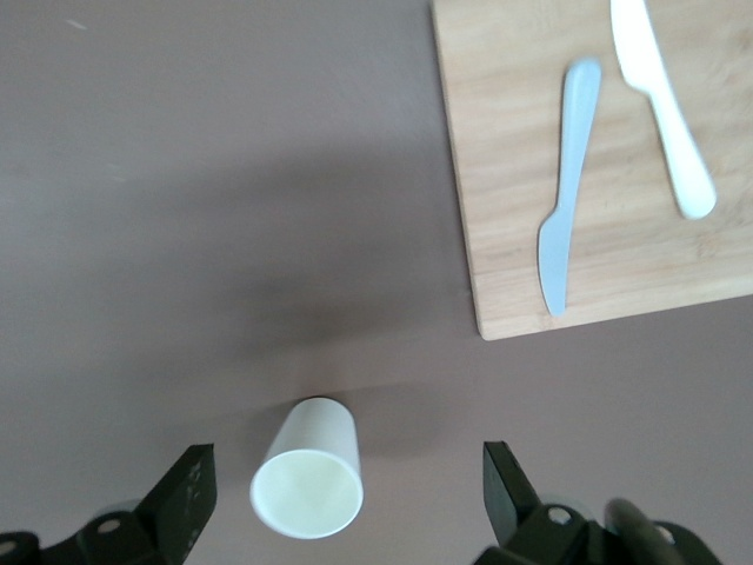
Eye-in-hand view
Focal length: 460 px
[request] left/right distance from the fingertips to the white cup
Tell me briefly.
[reply] Around 4.3 cm to the left.
[request] State the gripper-frame displacement from the fingertips to the wooden cutting board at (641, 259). Reply in plain English.
[reply] About 20.4 cm to the right, 5.8 cm up and 17.2 cm forward.
[request] Compute the distance along the gripper's forward axis from the finger tips to the white cup. Tell me briefly.
[reply] 17.7 cm or so.
